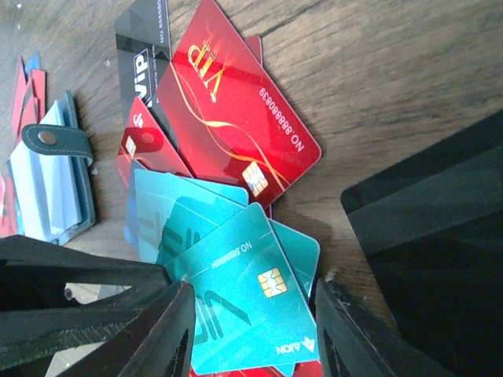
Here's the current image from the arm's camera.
Counting pixel rows from the top of the image, which of the red VIP card at (241,137) or the teal card at (257,323) has the lower row index?
A) the teal card B) the red VIP card
B) the red VIP card
Which piece, left or right, would the black VIP card at (142,27) land in if the picture were sliced top to bottom at a point between the black VIP card at (142,27) and the red VIP card at (241,137)?
A) left B) right
A) left
Someone who gets it right says the black VIP card at (142,27) is on which side of the gripper in the camera view, right or left?
A) right B) left
B) left
If only the left half of the picture were kept, would the card holder at (55,192) be cropped out?
A) yes B) no
B) no
